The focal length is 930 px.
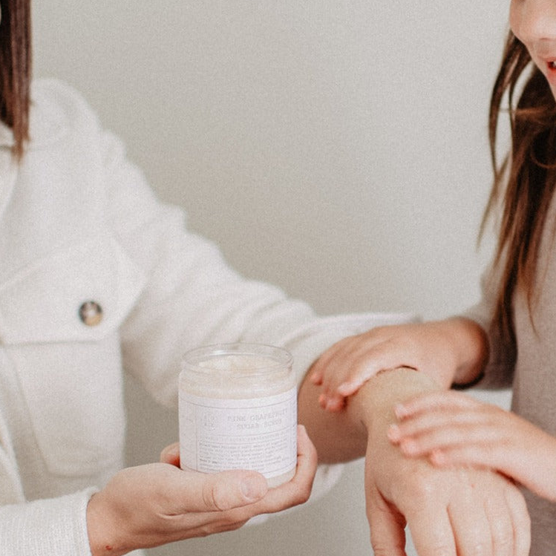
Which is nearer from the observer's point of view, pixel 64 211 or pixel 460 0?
pixel 64 211

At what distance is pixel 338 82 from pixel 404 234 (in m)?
0.27

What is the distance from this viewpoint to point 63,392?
117cm

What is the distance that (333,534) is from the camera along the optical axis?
5.42 ft

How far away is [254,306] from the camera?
1.26 m

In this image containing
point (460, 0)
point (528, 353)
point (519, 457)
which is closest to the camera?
point (519, 457)

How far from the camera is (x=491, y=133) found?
1.15 meters

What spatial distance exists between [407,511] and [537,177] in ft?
1.58

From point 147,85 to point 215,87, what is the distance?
0.12m

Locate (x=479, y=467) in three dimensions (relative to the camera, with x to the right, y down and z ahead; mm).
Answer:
(183, 172, 847)

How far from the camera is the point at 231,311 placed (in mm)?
1253

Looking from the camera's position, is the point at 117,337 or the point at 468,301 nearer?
the point at 117,337

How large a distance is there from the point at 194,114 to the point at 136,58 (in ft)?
0.44

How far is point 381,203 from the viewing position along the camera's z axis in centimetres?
154

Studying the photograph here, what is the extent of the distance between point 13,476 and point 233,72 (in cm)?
78

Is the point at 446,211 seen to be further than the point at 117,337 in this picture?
Yes

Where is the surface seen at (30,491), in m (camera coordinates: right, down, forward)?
(-0.31, 0.27, 1.17)

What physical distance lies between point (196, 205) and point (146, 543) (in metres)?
0.81

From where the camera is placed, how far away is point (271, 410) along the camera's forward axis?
81 centimetres

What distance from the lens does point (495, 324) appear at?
1.17 m

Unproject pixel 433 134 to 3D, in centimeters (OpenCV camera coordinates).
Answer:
(25, -23, 151)

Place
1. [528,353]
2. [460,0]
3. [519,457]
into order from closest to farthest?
[519,457], [528,353], [460,0]

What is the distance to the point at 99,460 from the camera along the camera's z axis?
3.95 feet
